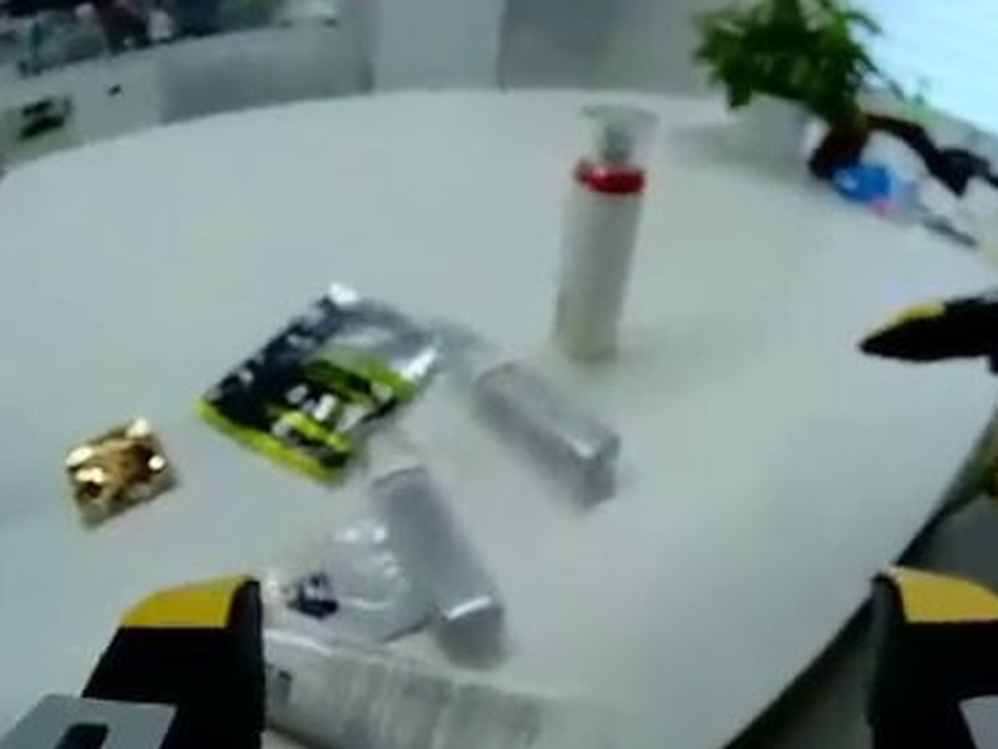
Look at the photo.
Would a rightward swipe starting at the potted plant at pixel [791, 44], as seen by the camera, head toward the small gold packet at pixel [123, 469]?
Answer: no
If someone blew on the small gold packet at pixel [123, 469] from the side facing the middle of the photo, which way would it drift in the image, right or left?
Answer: left
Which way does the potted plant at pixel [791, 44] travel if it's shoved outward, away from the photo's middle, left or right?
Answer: right
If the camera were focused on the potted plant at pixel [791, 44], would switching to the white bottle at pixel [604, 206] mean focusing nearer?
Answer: yes
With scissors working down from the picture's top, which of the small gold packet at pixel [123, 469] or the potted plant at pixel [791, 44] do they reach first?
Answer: the potted plant
